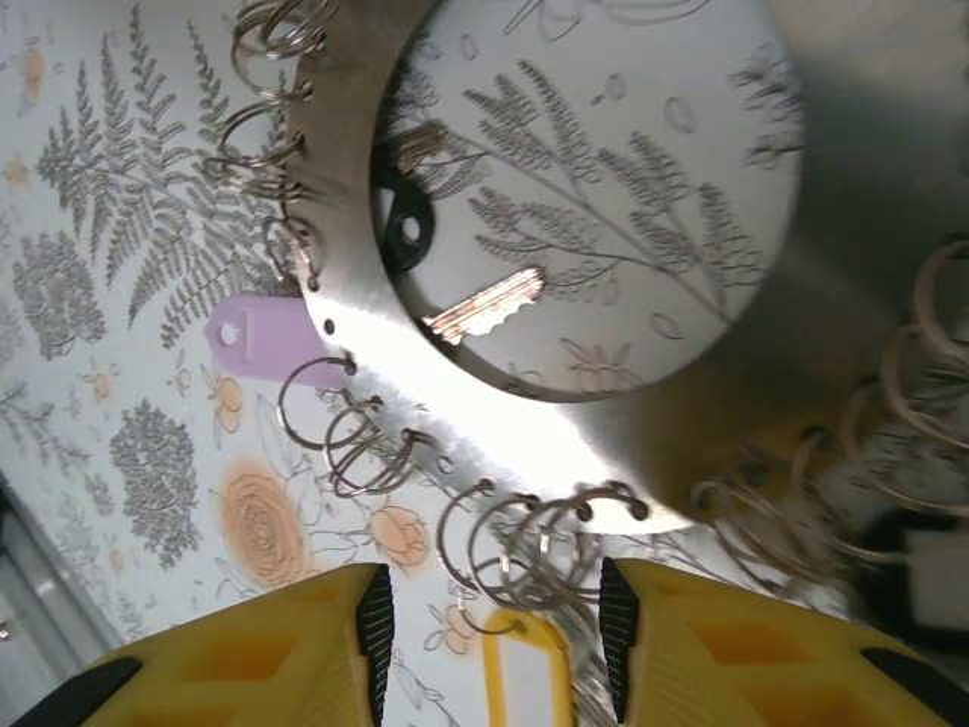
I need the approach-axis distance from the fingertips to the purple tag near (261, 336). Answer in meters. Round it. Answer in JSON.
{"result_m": 0.07}
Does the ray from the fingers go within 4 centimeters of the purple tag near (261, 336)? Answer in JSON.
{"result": false}
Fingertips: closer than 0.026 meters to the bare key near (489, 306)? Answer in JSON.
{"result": false}
